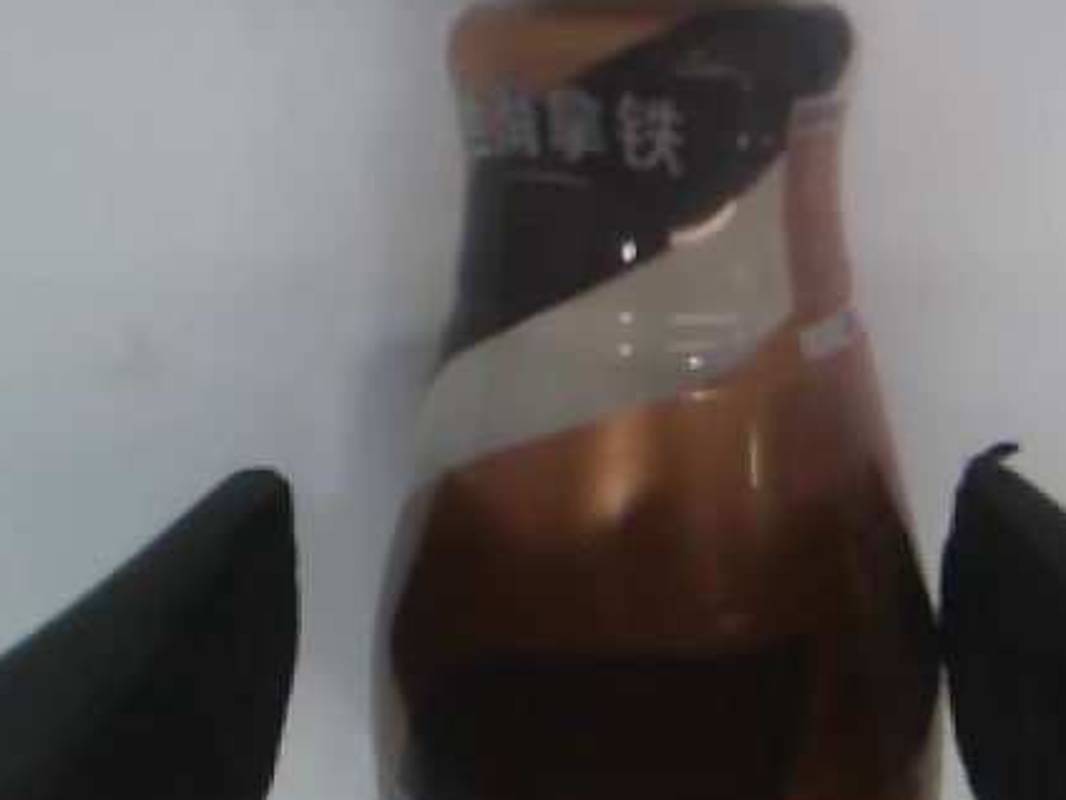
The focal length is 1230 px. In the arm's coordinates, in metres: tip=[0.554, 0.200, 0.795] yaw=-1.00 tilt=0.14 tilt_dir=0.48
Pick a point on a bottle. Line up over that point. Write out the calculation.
Bottle: pixel (659, 635)
Spot straight below the gripper: (621, 556)
Gap right in the image ≈ 0.002 m
Gap up in the image ≈ 0.003 m
Image right, in the arm's axes = (cos(yaw), sin(yaw)) = (cos(-1.00), sin(-1.00)) = (0.540, -0.841)
Image up, in the arm's axes = (-sin(yaw), cos(yaw)) = (0.841, 0.540)
Move = gap right × image right + gap up × image up = 0.002 × (0.540, -0.841) + 0.003 × (0.841, 0.540) = (0.004, 0.000) m
Goal = tip + move = (0.554, 0.200) + (0.004, 0.000) = (0.558, 0.200) m
Distance to move = √(0.004² + 0.000²) = 0.004 m
Lined up before moving (within 0.02 m)? 0.004 < 0.02, so yes
